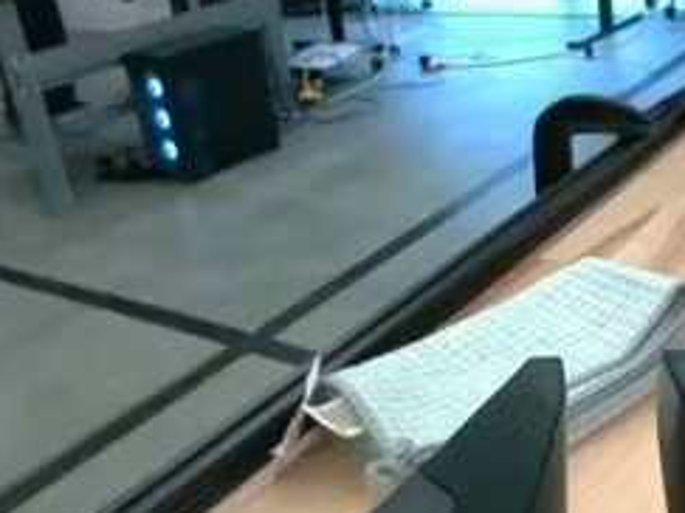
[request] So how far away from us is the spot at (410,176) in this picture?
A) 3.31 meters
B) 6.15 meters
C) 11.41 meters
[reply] A
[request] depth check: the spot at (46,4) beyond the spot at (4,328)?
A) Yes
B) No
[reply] A
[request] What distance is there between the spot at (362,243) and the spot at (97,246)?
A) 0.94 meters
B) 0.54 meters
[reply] A
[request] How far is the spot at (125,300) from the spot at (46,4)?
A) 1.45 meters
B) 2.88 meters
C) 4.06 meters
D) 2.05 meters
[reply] A
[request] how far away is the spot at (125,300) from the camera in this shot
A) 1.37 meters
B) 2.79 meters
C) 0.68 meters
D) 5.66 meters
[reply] B
